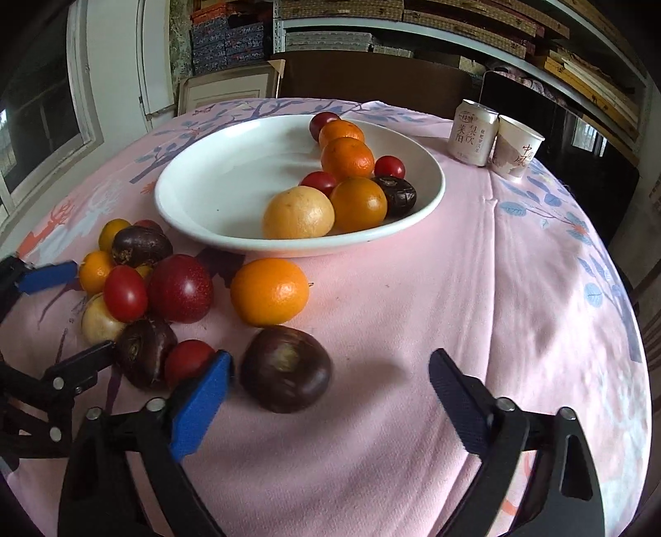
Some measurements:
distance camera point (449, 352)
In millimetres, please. About 128 mm
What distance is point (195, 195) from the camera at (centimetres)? About 19.5 cm
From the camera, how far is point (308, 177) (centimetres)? About 17.4 cm
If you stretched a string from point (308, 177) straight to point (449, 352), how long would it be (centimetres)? About 14.8 cm
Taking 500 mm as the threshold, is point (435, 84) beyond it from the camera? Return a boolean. True
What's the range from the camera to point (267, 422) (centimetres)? About 10.4 cm
